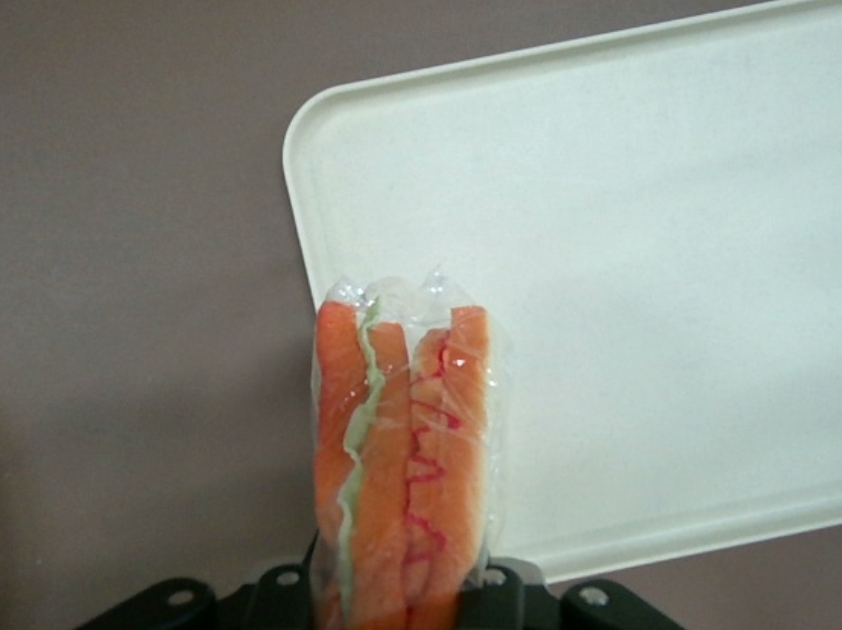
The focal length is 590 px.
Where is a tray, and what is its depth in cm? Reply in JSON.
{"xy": [692, 243], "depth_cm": 30.1}
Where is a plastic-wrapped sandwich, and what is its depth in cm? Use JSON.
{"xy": [402, 472], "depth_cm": 12.4}
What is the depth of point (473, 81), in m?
0.286
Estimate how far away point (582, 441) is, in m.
0.313
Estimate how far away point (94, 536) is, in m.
0.316
